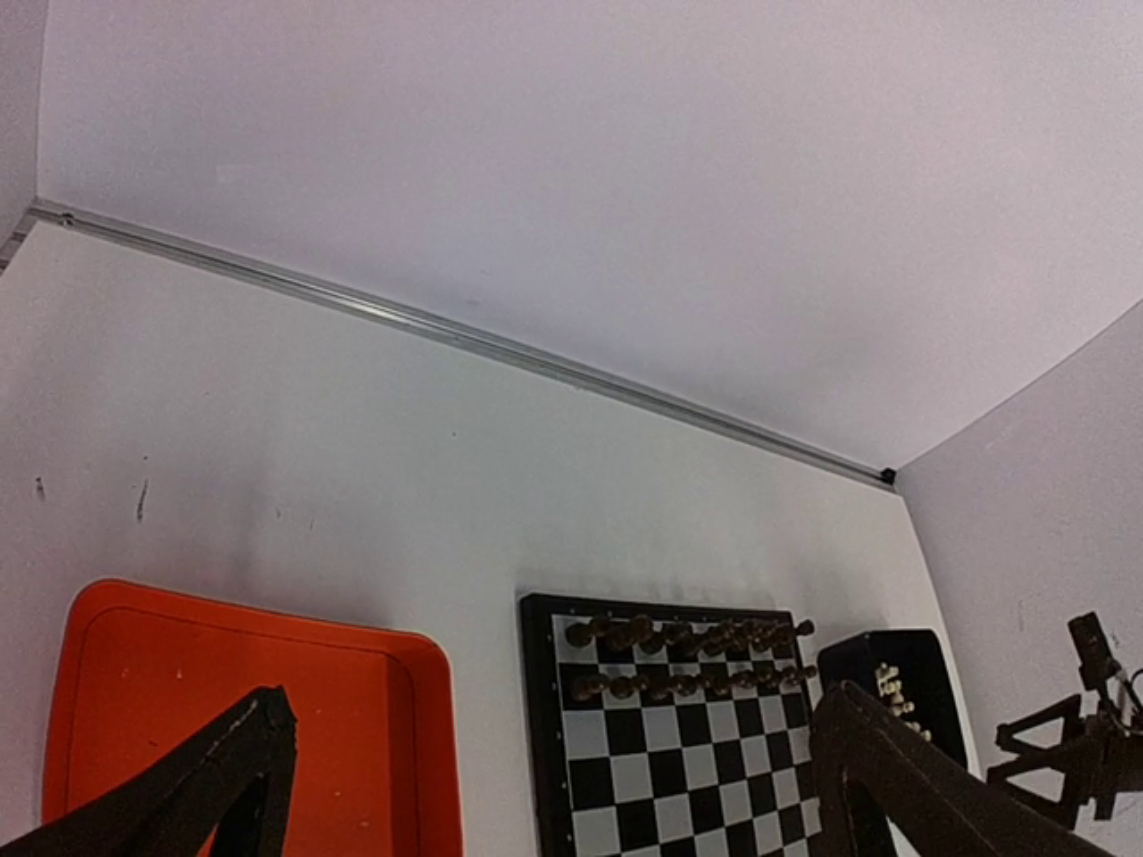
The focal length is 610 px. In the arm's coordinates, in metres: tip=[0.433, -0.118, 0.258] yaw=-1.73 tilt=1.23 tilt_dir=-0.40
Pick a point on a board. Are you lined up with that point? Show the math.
Board: pixel (700, 775)
Going straight down, the gripper lands at: (285, 789)
Error right in the image ≈ 0.271 m
Error up in the image ≈ 0.032 m
Image right, in the arm's axes = (cos(yaw), sin(yaw)) = (cos(-1.73), sin(-1.73)) = (-0.159, -0.987)
Image up, in the arm's axes = (-sin(yaw), cos(yaw)) = (0.987, -0.159)
Move = error right × image right + error up × image up = 0.271 × (-0.159, -0.987) + 0.032 × (0.987, -0.159) = (-0.012, -0.273) m
New position = tip + move = (0.433, -0.118) + (-0.012, -0.273) = (0.421, -0.391) m
Distance to move = √((-0.012)² + (-0.273)²) = 0.273 m
Lined up (within 0.02 m)? 0.273 ≥ 0.02, so no
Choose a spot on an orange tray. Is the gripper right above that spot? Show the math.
Orange tray: pixel (152, 661)
Going straight down, the gripper lands at: (285, 789)
Error right in the image ≈ -0.080 m
Error up in the image ≈ 0.047 m
Image right, in the arm's axes = (cos(yaw), sin(yaw)) = (cos(-1.73), sin(-1.73)) = (-0.159, -0.987)
Image up, in the arm's axes = (-sin(yaw), cos(yaw)) = (0.987, -0.159)
Move = error right × image right + error up × image up = -0.080 × (-0.159, -0.987) + 0.047 × (0.987, -0.159) = (0.059, 0.071) m
New position = tip + move = (0.433, -0.118) + (0.059, 0.071) = (0.492, -0.047) m
Distance to move = √(0.059² + 0.071²) = 0.092 m
Lined up (within 0.02 m)? 0.092 ≥ 0.02, so no
